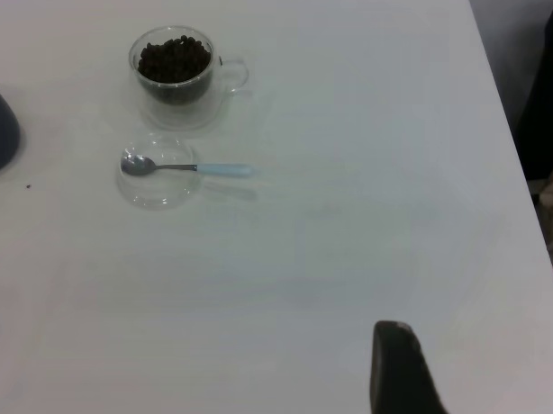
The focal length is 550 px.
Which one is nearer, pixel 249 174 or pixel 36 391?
pixel 36 391

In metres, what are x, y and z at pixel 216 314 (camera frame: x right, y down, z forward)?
(-0.053, 0.096, 0.485)

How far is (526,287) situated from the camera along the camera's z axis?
0.505 metres

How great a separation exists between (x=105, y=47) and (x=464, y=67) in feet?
1.410

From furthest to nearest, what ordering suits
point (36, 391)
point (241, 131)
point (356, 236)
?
1. point (241, 131)
2. point (356, 236)
3. point (36, 391)

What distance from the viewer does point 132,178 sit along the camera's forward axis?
1.846ft

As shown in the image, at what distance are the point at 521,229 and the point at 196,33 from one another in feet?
1.262

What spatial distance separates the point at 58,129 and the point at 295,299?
321mm

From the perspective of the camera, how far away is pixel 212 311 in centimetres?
48.7

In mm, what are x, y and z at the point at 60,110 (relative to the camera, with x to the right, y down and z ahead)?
(-239, -108, 611)

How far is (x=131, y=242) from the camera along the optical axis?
1.717 feet

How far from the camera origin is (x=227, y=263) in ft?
1.684

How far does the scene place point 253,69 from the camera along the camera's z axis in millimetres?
651

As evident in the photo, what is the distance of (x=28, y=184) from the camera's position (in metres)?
0.557

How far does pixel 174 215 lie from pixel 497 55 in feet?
2.160

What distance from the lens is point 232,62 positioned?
2.155ft

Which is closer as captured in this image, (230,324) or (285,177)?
(230,324)

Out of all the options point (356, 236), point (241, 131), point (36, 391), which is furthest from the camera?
point (241, 131)

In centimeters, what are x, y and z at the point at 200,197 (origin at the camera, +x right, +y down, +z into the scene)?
(-7.7, -1.0, 55.2)

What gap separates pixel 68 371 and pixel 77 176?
201 millimetres

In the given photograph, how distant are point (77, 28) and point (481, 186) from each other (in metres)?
0.513

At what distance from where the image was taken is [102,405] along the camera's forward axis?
443mm
